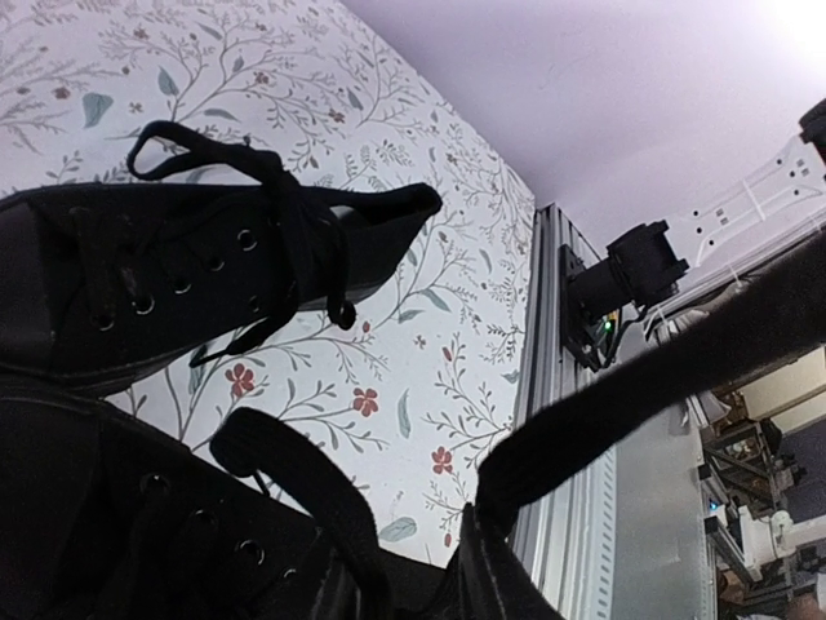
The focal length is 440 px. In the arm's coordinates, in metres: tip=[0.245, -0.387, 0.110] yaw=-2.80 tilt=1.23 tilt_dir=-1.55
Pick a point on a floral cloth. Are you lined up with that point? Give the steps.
Floral cloth: at (405, 397)
Going straight down, the gripper lands at: (243, 545)
Offset right in the picture ≈ 0.087 m
Offset up in the picture ≈ 0.101 m
Picture right, in the arm's axes = (cos(yaw), sin(yaw)) = (cos(-2.80), sin(-2.80)) = (-0.942, -0.335)
Picture up, in the arm's axes = (-sin(yaw), cos(yaw)) = (0.335, -0.942)
Move = offset right × picture right + offset up × picture up = 0.087 × (-0.942, -0.335) + 0.101 × (0.335, -0.942) = (-0.048, -0.124) m
Goal = tip + move = (0.245, -0.387) + (-0.048, -0.124) = (0.197, -0.511) m
Length of the move = √((-0.048)² + (-0.124)²) = 0.133 m
Lined up (within 0.02 m)? 0.133 ≥ 0.02, so no
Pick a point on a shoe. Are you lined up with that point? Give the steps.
Shoe: at (124, 277)
Going straight down, the gripper lands at: (243, 545)
Offset right in the picture ≈ -0.080 m
Offset up in the picture ≈ 0.071 m
Picture right, in the arm's axes = (cos(yaw), sin(yaw)) = (cos(-2.80), sin(-2.80)) = (-0.942, -0.335)
Picture up, in the arm's axes = (-sin(yaw), cos(yaw)) = (0.335, -0.942)
Move = offset right × picture right + offset up × picture up = -0.080 × (-0.942, -0.335) + 0.071 × (0.335, -0.942) = (0.099, -0.040) m
Goal = tip + move = (0.245, -0.387) + (0.099, -0.040) = (0.344, -0.427) m
Length of the move = √(0.099² + (-0.040)²) = 0.107 m
Lined up (within 0.02 m)? 0.107 ≥ 0.02, so no
